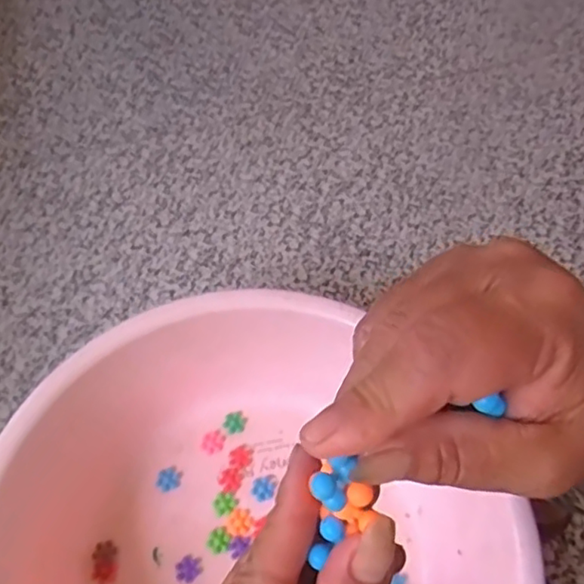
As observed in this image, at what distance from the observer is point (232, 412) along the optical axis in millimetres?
739

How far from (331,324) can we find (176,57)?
718 millimetres

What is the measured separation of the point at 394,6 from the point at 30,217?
2.768 feet

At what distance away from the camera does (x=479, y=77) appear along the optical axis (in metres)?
1.109

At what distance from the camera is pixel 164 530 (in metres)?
0.676

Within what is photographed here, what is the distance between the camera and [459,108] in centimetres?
106.3

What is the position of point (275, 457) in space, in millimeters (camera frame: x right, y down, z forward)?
(-20, 199, 723)

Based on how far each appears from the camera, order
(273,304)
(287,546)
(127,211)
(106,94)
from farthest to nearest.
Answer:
1. (106,94)
2. (127,211)
3. (273,304)
4. (287,546)

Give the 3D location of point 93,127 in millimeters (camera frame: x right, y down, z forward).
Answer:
(-336, -277, 1015)

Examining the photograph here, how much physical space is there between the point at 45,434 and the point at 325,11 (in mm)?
995

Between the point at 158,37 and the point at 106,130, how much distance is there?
0.263 metres

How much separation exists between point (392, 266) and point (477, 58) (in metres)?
0.526

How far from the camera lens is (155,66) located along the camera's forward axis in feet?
3.621

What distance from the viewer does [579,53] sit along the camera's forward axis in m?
1.160

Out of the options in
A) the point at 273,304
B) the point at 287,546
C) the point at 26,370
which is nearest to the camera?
the point at 287,546

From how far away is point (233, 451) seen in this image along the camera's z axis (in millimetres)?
715

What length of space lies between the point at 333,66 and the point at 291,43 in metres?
0.101

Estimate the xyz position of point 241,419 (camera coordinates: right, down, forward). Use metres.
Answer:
(-0.063, 0.157, 0.740)

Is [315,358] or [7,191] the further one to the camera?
[7,191]

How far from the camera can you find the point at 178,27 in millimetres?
1168

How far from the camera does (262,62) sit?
1.124 meters

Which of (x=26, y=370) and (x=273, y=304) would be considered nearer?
(x=273, y=304)

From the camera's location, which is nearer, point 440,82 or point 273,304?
point 273,304
